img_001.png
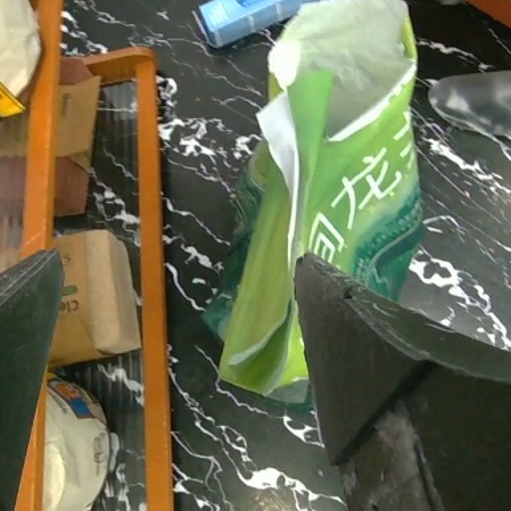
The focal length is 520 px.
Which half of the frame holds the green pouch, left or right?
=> right
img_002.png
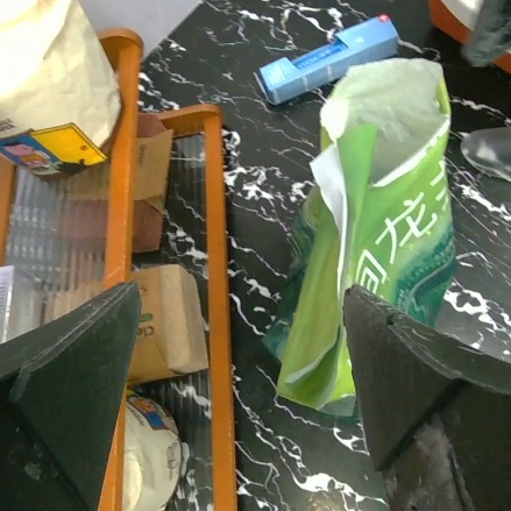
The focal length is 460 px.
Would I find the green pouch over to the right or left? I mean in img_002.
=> right
